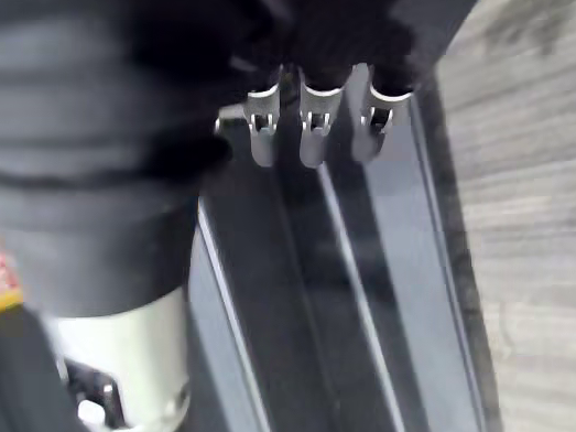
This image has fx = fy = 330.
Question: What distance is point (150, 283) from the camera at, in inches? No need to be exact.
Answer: 4 inches

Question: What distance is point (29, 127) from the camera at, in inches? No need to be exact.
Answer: 2 inches

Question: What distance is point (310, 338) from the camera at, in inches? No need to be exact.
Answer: 32 inches

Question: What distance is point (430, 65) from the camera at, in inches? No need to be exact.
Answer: 4 inches

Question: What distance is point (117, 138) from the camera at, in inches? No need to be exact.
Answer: 2 inches

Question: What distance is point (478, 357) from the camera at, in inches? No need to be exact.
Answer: 29 inches

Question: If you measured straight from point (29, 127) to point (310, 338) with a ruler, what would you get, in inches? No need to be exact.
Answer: 33 inches

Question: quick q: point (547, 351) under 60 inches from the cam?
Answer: yes

